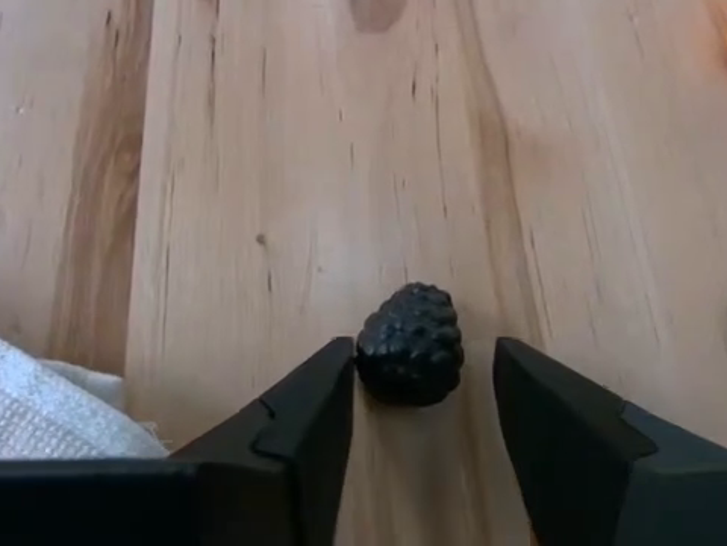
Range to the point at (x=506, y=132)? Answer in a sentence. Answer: I'd say 14.0 cm.
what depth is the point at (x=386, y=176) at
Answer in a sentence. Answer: It's 13.3 cm away.
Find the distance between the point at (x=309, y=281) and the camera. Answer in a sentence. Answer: The depth is 12.3 cm.
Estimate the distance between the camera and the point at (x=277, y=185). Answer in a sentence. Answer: It's 13.1 cm away.
